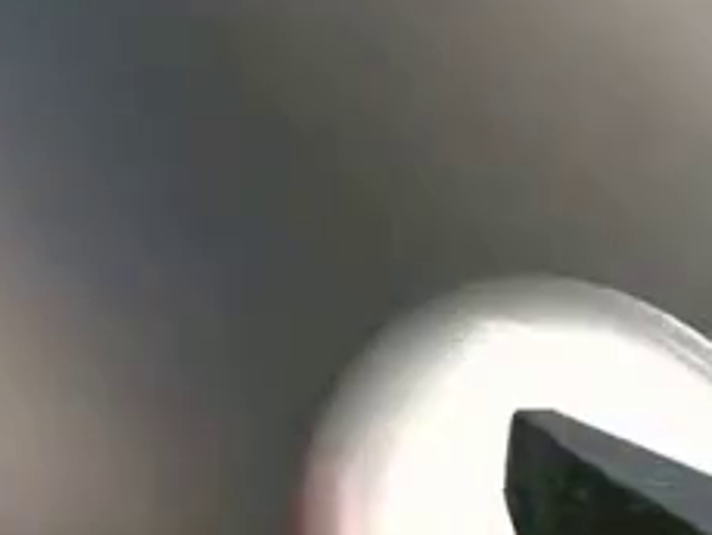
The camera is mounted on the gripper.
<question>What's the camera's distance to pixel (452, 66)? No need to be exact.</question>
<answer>25 cm</answer>
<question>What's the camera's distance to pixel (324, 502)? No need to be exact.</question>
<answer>21 cm</answer>
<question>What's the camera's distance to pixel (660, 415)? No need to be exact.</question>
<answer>22 cm</answer>
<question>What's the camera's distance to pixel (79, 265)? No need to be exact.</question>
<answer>21 cm</answer>
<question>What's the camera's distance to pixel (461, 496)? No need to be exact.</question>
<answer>21 cm</answer>
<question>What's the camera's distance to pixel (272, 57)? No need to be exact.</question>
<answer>24 cm</answer>
